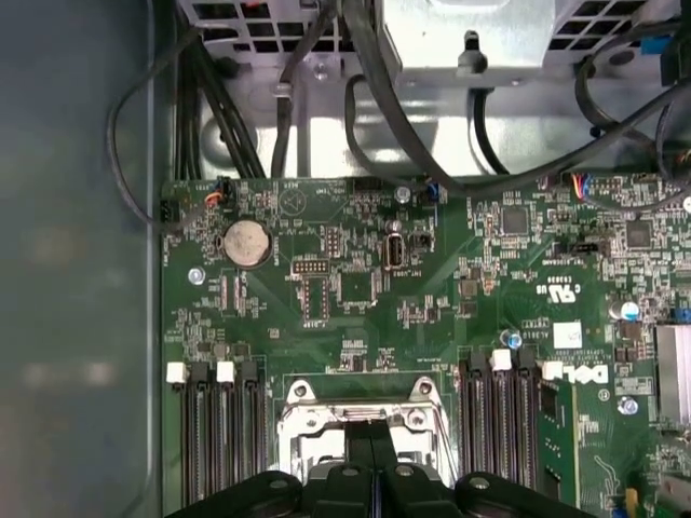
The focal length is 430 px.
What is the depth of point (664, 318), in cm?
19.6
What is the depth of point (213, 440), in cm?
18.7
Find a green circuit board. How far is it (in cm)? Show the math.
Pixel: (349, 286)
Endpoints: (162, 338), (655, 351)
Size in pixels = √((655 - 162)² + (351 - 338)²) = 493 px
Actual size ≈ 22.5 cm
Depth = focal length · actual size / size in pixels = 430 · 22.5 / 493 = 19.6 cm
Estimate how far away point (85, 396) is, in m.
0.139
